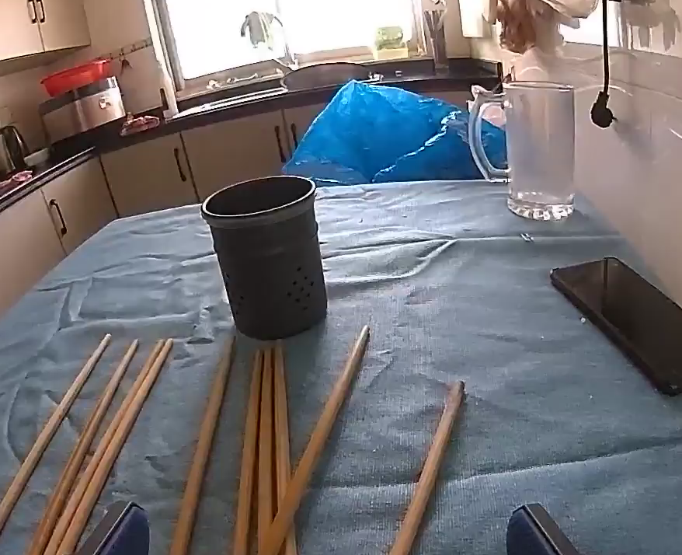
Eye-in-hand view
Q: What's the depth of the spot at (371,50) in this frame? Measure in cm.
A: 196.0cm
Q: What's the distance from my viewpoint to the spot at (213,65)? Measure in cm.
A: 207.6cm
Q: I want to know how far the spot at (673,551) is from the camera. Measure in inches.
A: 5.9in
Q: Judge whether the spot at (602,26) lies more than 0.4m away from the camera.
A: Yes
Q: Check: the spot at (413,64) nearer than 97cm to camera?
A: No
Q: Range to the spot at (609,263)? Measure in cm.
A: 37.8cm
